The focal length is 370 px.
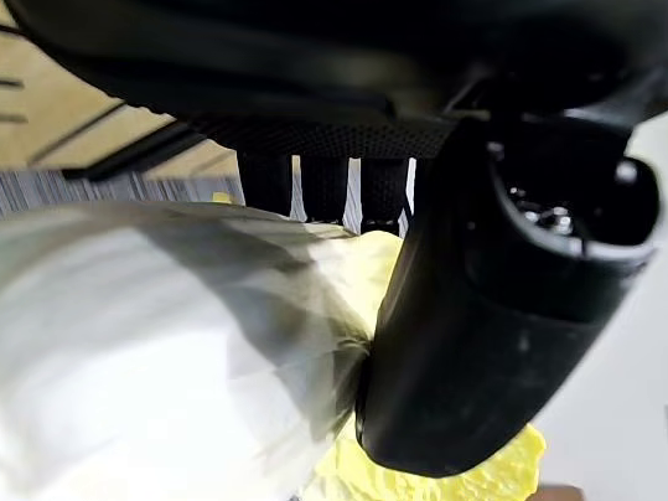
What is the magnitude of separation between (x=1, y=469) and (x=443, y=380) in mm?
76

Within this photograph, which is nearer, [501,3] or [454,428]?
[501,3]

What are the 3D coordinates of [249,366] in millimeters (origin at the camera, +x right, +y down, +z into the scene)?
(-18, 24, 81)

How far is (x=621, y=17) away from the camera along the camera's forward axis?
3.8 centimetres

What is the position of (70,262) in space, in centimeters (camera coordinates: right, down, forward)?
(-5.4, 0.2, 8.2)

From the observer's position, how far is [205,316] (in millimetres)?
80

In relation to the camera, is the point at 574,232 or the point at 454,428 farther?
the point at 454,428

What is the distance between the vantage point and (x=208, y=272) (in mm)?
86

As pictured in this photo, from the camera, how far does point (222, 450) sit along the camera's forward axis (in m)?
0.076

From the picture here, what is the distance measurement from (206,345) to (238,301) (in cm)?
1.1

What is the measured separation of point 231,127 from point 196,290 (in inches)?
1.36

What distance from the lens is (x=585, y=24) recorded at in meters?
0.039

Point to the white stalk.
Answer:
(135, 363)

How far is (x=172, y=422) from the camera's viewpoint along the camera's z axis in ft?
0.240

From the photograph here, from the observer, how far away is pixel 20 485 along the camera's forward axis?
0.065 m

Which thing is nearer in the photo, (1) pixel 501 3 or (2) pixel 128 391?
(1) pixel 501 3

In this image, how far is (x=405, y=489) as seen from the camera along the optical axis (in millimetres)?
111
